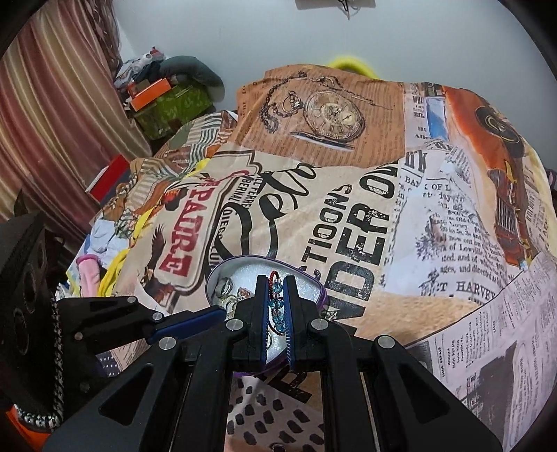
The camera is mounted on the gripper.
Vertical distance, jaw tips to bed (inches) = 2.1
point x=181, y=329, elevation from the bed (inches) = 2.5
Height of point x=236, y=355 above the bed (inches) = 4.1
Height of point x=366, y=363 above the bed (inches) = 3.7
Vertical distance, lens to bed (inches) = 7.1
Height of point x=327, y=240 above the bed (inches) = 0.0
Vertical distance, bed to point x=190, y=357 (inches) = 4.4
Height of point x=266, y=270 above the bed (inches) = 0.7
